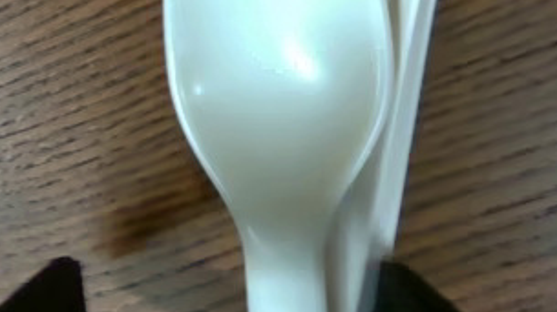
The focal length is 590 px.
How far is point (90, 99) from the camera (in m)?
0.098
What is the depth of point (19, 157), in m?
0.102
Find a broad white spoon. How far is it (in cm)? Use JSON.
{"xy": [276, 11], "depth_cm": 8.7}
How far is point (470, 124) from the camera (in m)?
0.094
